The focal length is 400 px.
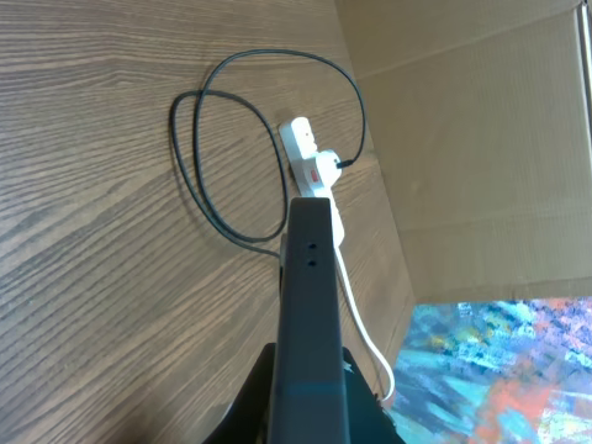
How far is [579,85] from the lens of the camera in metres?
0.726

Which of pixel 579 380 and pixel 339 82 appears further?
pixel 579 380

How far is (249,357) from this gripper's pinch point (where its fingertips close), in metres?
0.386

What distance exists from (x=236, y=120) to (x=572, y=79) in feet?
2.139

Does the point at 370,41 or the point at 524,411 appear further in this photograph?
the point at 524,411

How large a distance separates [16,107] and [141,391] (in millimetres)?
237

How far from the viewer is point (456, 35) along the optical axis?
78.7 cm

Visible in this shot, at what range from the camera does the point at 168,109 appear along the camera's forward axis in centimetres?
41.0

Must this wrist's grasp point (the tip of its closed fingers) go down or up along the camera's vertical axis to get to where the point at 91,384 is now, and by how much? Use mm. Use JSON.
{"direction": "down", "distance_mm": 87}

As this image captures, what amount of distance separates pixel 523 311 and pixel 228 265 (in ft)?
2.626

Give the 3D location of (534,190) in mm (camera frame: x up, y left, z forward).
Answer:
(67, -506, 823)

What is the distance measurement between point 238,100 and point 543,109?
0.619 m

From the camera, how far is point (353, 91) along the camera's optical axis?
88.4cm

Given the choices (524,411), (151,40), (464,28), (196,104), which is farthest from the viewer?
(524,411)

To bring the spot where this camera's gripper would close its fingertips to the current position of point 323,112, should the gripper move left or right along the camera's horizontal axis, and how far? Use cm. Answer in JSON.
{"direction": "right", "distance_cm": 4.8}

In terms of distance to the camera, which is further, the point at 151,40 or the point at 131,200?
the point at 151,40

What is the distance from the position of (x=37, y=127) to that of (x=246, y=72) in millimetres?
298

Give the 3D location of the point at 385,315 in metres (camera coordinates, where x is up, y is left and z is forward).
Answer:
(-0.198, -0.191, 0.846)

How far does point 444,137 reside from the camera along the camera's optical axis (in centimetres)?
86.9

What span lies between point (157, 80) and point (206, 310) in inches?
9.27

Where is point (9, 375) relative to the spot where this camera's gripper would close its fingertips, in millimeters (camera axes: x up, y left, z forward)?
(-64, 185, 165)

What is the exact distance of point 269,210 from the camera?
0.536 metres

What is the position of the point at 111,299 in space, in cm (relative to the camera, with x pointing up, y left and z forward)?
(-6.2, 14.8, 32.7)

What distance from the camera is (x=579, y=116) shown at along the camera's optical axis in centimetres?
74.3

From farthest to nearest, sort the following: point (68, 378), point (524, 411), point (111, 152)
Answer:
point (524, 411) → point (111, 152) → point (68, 378)

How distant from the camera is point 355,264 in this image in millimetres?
748

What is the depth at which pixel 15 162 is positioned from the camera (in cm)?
28.3
